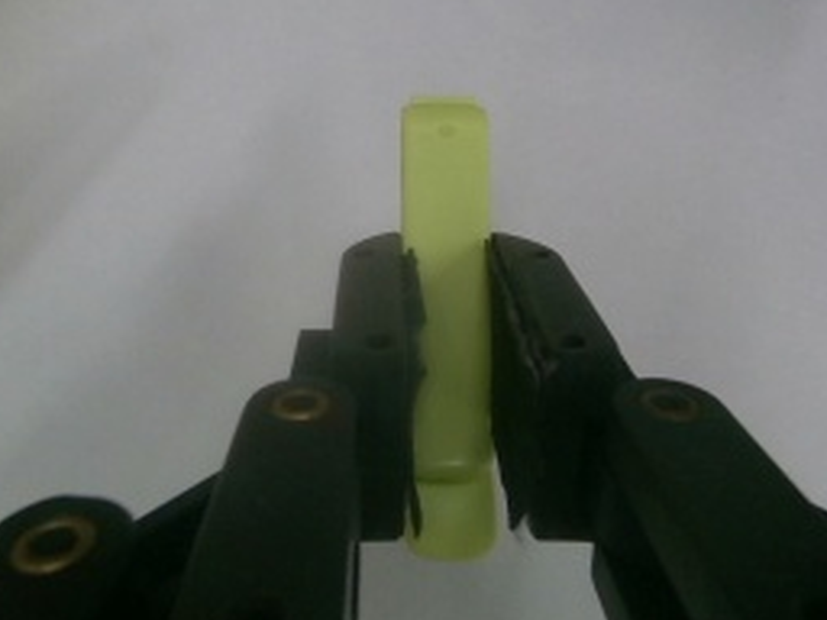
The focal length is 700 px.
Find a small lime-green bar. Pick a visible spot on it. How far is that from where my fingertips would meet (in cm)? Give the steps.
Where the fingertips would meet: pixel (438, 298), depth ~ 11.4 cm
Small lime-green bar: pixel (447, 334), depth ~ 8.9 cm
Ahead = object depth - fingertip depth = 8.9 - 11.4 = -2.5 cm
Right of the fingertips ~ -0.1 cm
Down from the fingertips ~ 0.3 cm
Straight-line distance = sqrt(ahead**2 + right**2 + down**2) = sqrt((-2.5)**2 + (-0.1)**2 + 0.3**2) = 2.5 cm
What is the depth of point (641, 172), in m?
0.189
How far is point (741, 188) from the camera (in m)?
0.192
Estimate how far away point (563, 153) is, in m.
0.187
